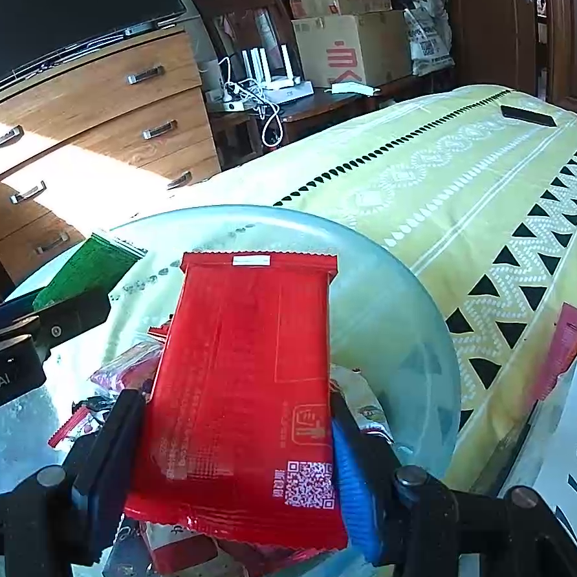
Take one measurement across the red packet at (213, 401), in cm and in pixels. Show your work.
Actual span ≈ 5.2 cm
Edge pixels: (150, 401), (328, 401)
Span in pixels = 328 − 150 = 178 px
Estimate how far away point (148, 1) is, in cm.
100.5
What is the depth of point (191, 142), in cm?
115.4
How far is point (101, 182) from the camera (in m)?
1.059
